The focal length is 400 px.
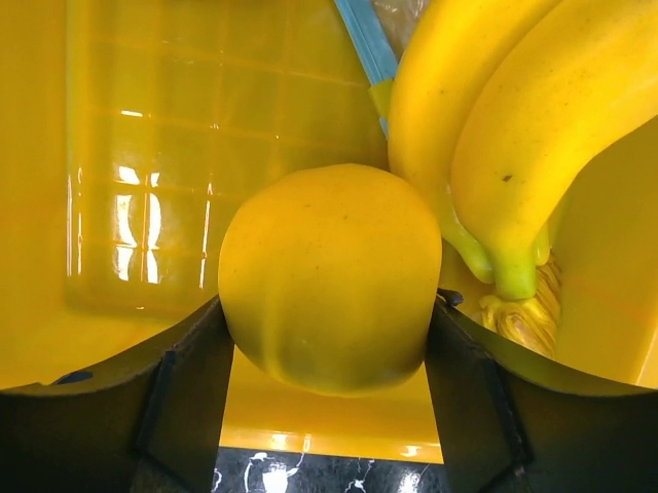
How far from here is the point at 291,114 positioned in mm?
167

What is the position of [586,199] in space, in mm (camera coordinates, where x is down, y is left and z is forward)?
(-22, -111, 175)

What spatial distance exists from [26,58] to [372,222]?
12.4cm

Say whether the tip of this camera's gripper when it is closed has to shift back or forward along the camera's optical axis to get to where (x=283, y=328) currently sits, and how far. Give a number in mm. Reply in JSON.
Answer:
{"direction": "back", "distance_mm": 35}

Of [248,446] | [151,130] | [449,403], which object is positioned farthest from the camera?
[151,130]

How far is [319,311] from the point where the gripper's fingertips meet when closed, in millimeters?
39

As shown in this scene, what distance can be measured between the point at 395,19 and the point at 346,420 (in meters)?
0.154

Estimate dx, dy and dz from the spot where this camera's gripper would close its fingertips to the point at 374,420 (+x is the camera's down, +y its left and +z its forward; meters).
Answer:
(0.044, -0.017, 0.001)

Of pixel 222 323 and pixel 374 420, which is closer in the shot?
pixel 222 323

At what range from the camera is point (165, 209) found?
0.173 m

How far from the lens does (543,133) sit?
0.356ft

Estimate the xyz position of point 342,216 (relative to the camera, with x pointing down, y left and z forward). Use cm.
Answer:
(-1.0, -0.3, 11.3)

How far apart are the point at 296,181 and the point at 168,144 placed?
7.5 centimetres

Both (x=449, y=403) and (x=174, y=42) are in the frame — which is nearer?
(x=449, y=403)

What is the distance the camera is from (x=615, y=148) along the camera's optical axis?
0.539 feet

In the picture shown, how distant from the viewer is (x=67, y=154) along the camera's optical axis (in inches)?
6.09

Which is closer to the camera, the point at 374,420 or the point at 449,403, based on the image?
the point at 449,403

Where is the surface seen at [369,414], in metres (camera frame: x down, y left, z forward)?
(0.062, -0.014, 0.152)

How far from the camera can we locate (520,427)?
0.070 m

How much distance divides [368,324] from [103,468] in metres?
0.068

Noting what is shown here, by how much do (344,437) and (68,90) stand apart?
0.163 meters

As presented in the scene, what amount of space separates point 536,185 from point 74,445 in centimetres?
12.3

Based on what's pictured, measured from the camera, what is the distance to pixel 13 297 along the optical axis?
13.9 centimetres

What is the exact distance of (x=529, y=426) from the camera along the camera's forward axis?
6.6cm

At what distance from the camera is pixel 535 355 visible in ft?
0.287

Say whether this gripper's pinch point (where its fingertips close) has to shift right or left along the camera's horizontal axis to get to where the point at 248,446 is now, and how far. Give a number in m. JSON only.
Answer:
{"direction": "left", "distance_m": 0.028}

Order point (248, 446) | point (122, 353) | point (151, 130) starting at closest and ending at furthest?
point (122, 353), point (248, 446), point (151, 130)
